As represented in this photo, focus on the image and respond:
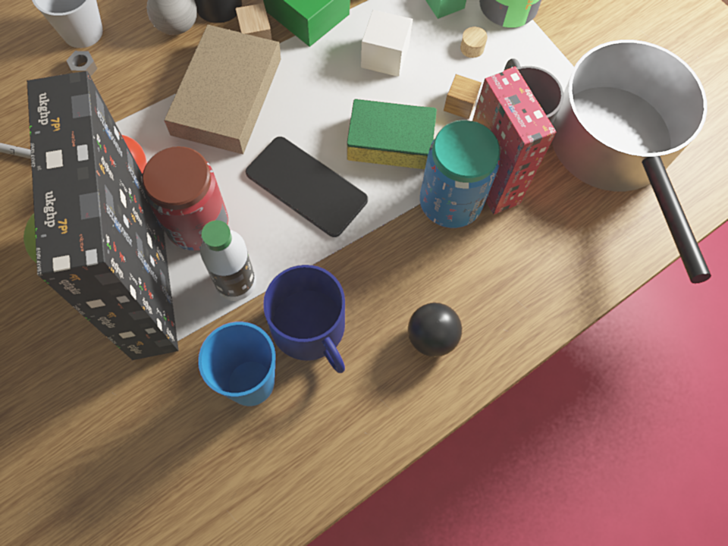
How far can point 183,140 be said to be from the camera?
949 mm

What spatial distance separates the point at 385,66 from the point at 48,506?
688 millimetres

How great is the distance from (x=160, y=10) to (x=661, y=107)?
27.19 inches

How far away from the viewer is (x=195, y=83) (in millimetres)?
938

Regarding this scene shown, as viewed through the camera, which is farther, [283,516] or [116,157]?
[283,516]

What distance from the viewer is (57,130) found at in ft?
2.060

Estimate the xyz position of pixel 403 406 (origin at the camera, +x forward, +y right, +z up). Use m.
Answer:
(0.828, 0.046, -0.155)

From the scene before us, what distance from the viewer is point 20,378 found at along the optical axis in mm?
829

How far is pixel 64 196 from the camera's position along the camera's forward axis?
23.80 inches

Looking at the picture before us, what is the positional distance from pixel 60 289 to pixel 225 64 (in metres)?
0.452

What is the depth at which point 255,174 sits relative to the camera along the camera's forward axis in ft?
3.031

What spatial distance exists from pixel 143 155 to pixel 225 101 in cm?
12.8

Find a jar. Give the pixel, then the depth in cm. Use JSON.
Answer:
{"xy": [183, 195], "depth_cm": 78.0}

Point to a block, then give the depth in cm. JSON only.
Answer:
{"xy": [385, 42], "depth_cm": 94.7}

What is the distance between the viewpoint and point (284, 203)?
0.915 metres

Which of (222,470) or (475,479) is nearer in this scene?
(222,470)

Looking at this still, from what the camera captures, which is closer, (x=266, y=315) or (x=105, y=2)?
(x=266, y=315)

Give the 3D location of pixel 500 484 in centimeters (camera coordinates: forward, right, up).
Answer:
(138.2, 26.6, -41.0)

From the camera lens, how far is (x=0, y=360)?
2.743 feet
